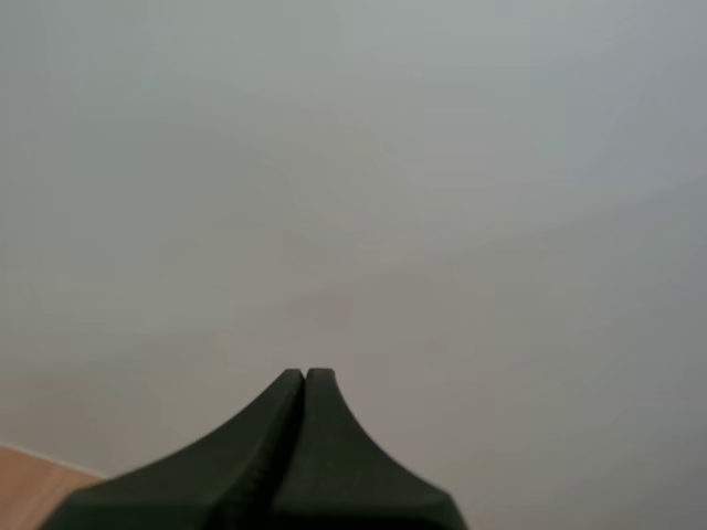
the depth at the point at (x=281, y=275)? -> 312 mm.
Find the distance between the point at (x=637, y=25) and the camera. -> 234 mm.
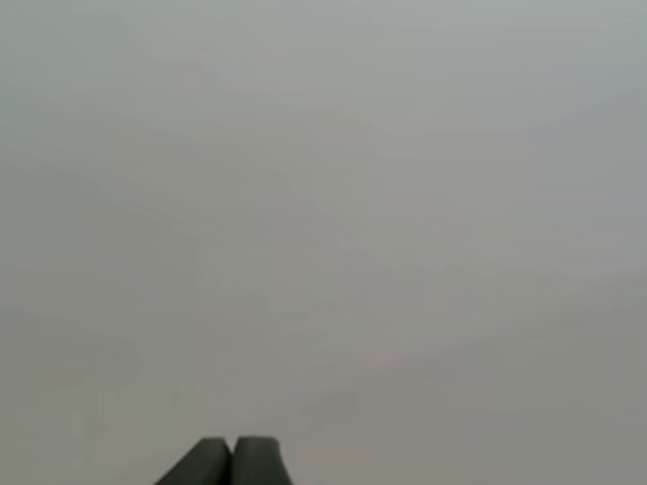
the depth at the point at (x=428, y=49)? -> 278 mm.
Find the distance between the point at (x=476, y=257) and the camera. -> 293 mm.
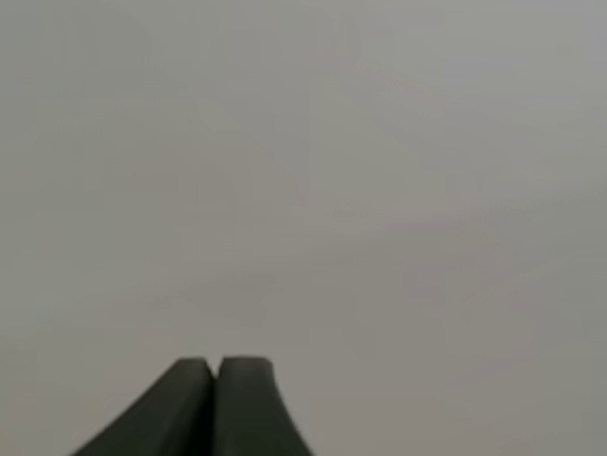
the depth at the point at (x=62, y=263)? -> 326 mm.
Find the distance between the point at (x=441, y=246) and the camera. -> 307 mm.
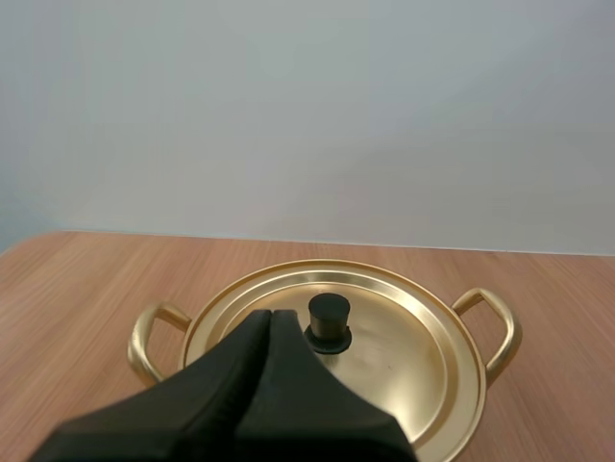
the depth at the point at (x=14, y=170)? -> 417 mm.
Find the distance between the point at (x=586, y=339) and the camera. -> 318 mm.
